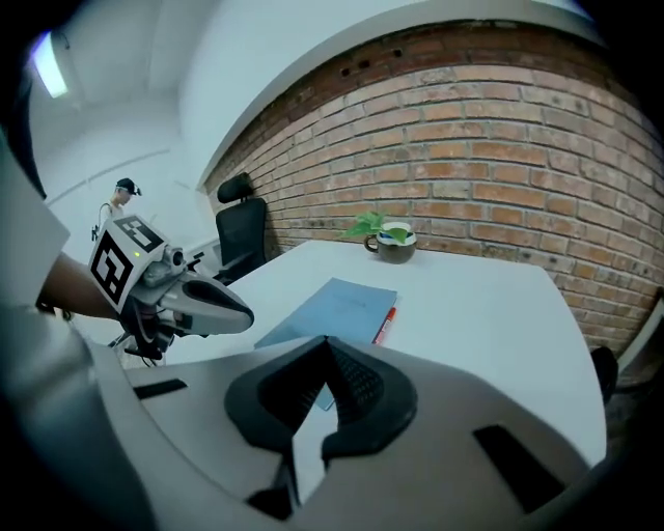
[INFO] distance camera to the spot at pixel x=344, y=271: 0.39 m
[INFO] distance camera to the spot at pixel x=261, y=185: 0.93 m
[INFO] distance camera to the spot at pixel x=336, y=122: 0.48 m
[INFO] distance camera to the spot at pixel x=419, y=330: 0.20 m
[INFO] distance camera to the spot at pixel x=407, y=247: 0.34 m
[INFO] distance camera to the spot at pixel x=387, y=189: 0.50 m
